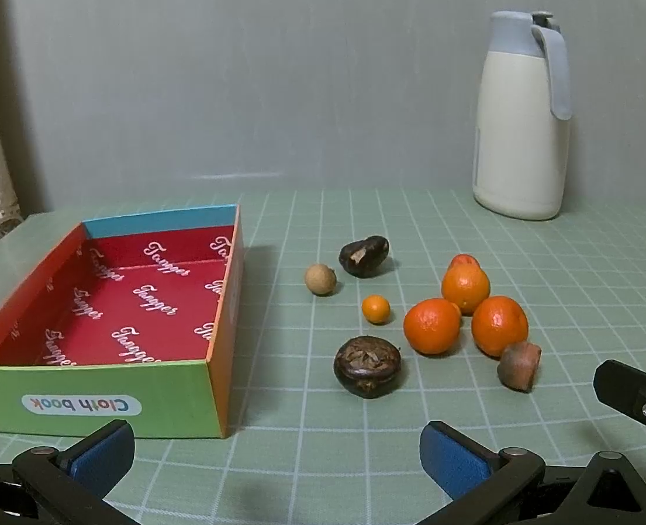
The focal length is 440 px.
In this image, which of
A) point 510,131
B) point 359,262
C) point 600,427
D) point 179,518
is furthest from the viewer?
point 510,131

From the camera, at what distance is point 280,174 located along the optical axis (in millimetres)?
661

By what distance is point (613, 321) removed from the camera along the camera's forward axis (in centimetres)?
32.6

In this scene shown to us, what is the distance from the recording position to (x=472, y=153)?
2.046 feet

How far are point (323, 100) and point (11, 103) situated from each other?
55.5 cm

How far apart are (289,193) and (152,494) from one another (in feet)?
1.60

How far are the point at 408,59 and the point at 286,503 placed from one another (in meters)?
0.58

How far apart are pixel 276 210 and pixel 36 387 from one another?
1.314 feet

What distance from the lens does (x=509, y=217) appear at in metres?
0.54

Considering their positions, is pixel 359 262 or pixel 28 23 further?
pixel 28 23

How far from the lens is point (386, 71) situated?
0.58m

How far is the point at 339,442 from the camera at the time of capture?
8.99 inches

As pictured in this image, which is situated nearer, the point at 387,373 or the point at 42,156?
the point at 387,373

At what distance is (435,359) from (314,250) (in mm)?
200

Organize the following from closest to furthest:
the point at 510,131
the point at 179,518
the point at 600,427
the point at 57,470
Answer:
the point at 57,470 → the point at 179,518 → the point at 600,427 → the point at 510,131

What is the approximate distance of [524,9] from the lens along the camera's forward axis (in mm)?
522

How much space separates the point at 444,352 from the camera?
0.30 m

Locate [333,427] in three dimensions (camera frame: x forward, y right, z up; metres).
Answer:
(0.239, 0.007, -0.094)

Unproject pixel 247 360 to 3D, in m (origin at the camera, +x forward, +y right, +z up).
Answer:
(0.296, -0.053, -0.068)

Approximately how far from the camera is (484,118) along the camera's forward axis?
515mm

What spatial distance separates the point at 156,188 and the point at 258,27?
1.008 feet

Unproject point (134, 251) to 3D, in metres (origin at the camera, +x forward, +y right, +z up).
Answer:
(0.416, -0.189, 0.015)
